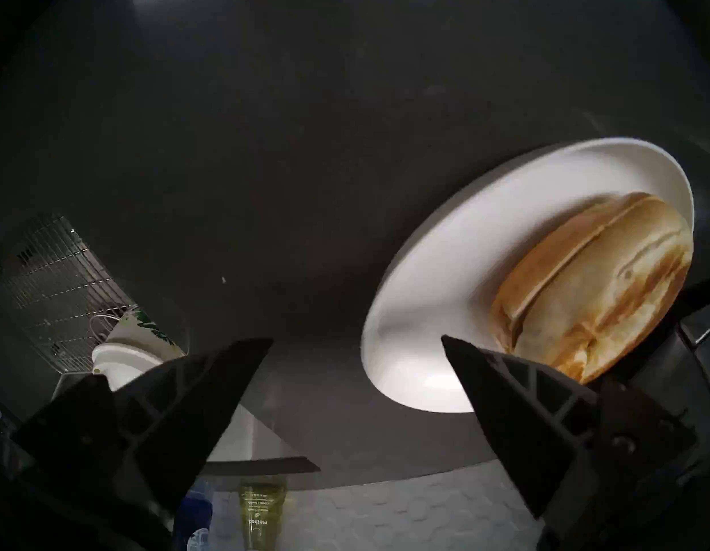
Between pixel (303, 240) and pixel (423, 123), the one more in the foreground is pixel (423, 123).
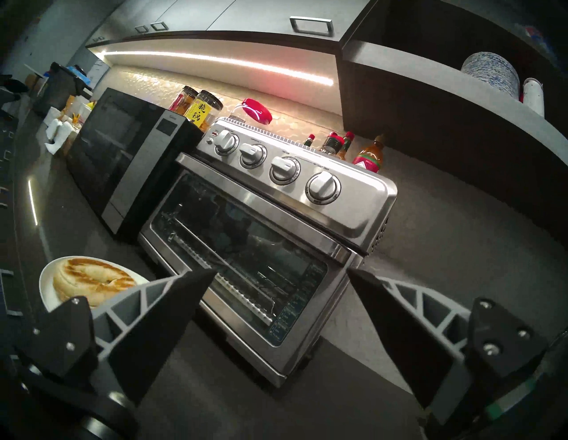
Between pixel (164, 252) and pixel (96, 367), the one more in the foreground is pixel (96, 367).
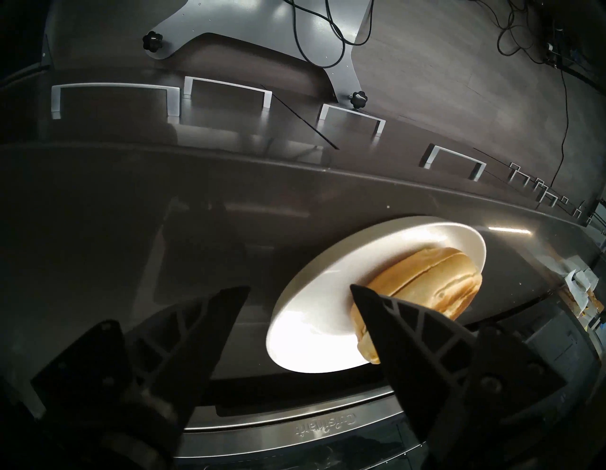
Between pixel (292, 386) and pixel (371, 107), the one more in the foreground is pixel (292, 386).
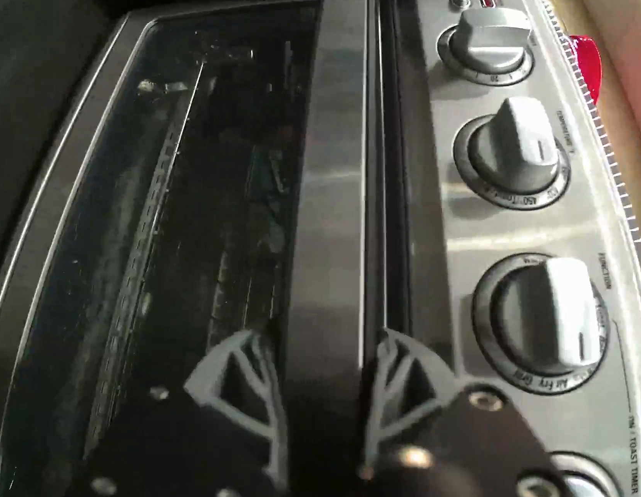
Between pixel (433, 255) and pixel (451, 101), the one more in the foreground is pixel (433, 255).
